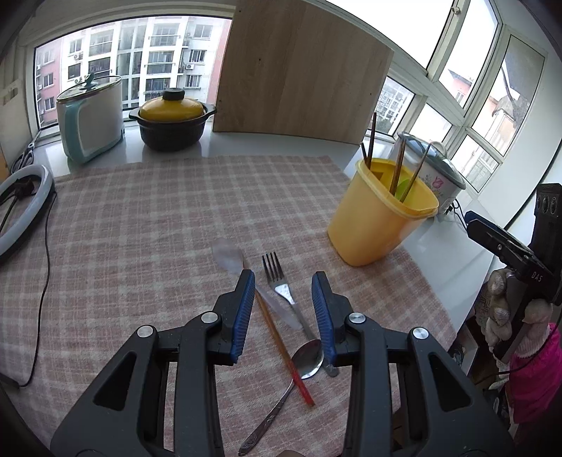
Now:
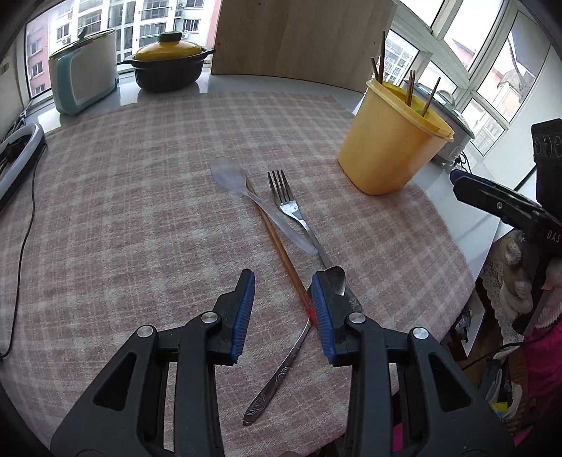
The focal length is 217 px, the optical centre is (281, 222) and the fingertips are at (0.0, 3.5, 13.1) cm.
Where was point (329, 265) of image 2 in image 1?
[311, 337]
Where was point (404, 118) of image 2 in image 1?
[386, 207]
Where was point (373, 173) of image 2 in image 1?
[358, 250]
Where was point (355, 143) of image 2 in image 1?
[343, 222]
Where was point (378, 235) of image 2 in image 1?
[359, 305]
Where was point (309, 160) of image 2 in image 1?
[301, 236]
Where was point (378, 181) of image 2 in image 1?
[363, 255]
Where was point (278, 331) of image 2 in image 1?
[267, 388]
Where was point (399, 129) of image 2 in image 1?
[382, 215]
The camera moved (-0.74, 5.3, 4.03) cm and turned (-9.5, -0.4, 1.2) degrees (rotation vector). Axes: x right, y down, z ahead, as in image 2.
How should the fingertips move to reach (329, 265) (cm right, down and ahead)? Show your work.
In image 1: (311, 337)
Lens distortion: too large to triangulate
Depth by eye ≈ 21.0 cm
Right of the camera ≈ 4.8 cm
Down from the camera ≈ 4.3 cm
From the fingertips = (right, down, depth) - fingertips = (4.8, 4.3, 21.0) - (0.0, 3.5, 13.1) = (4.8, 0.8, 7.9) cm
Between the fingers? no
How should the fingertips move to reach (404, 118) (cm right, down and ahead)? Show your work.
In image 1: (386, 207)
Lens distortion: too large to triangulate
Depth by eye ≈ 18.6 cm
Right of the camera ≈ 13.2 cm
Down from the camera ≈ -11.2 cm
From the fingertips = (right, down, depth) - fingertips = (13.2, -11.2, 18.6) - (0.0, 3.5, 13.1) = (13.2, -14.7, 5.5) cm
Between the fingers? no
